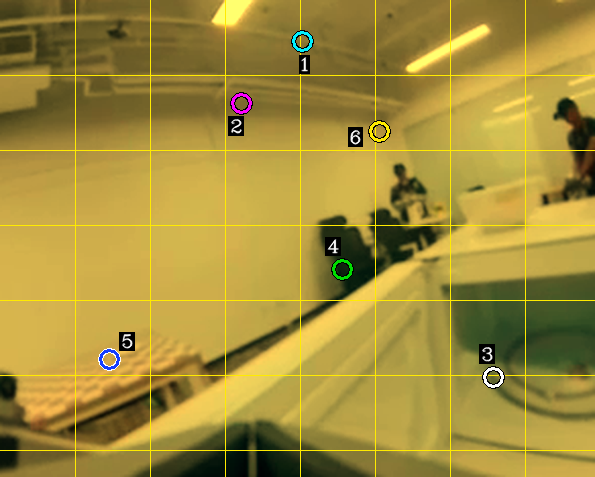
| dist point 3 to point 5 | 1.5 meters |
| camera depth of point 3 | 0.4 meters |
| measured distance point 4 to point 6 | 3.3 meters |
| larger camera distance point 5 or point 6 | Point 6 |
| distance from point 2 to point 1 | 1.1 meters |
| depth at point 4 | 3.2 meters |
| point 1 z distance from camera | 3.1 meters |
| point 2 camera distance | 3.7 meters |
